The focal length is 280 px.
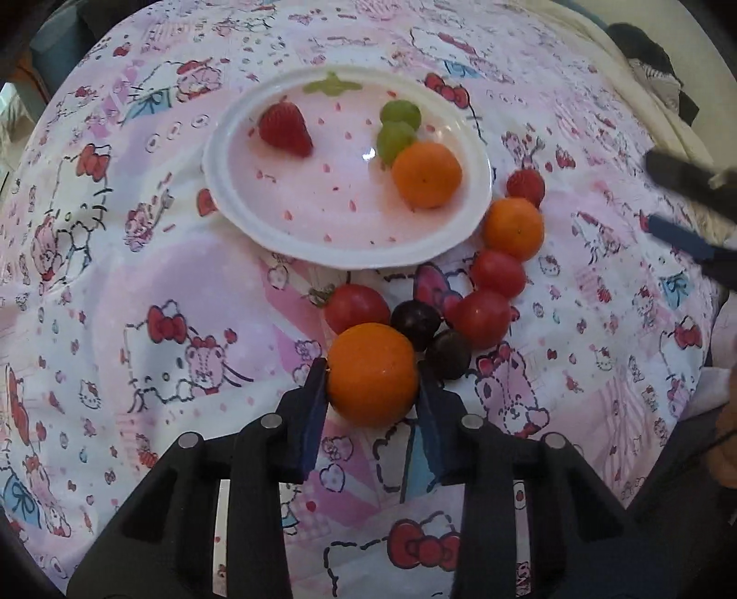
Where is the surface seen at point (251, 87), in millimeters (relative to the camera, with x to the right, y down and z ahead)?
(-92, -162, 163)

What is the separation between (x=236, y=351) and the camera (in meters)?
0.133

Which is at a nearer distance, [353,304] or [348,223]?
[353,304]

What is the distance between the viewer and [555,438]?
0.062 metres

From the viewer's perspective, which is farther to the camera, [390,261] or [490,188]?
[490,188]

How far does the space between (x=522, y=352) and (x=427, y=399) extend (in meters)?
0.095

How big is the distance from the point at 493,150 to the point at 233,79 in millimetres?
237

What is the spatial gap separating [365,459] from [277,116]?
0.679 feet

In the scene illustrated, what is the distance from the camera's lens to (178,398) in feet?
0.378

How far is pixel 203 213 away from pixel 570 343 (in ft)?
0.829

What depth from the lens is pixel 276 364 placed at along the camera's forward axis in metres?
0.136

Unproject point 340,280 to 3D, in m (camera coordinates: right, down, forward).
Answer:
(-0.016, -0.008, 0.155)

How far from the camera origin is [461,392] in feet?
0.449

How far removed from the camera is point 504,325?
141 mm

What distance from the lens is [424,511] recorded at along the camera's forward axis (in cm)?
11.0

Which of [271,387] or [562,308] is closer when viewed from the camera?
[271,387]

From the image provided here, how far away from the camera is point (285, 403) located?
87mm

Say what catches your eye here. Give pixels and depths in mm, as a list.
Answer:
- cloth [184, 286]: 128 mm
- orange [372, 374]: 97 mm
- plate [230, 194]: 141 mm
